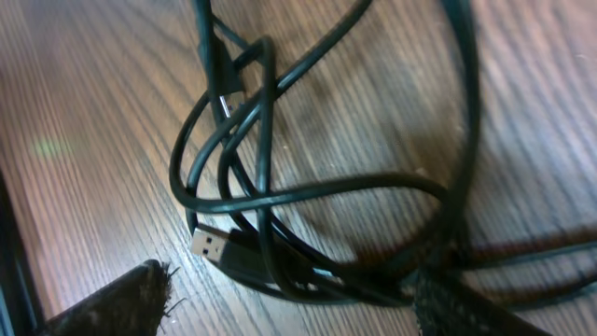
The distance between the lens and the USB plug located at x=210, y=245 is 11.3 centimeters.
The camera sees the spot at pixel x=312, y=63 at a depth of 12.9 centimeters.
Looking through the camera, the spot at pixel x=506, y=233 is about 11.5 centimeters away.
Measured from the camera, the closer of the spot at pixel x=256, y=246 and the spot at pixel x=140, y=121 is the spot at pixel x=256, y=246.
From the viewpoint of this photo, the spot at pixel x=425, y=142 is 12.5 centimeters away.
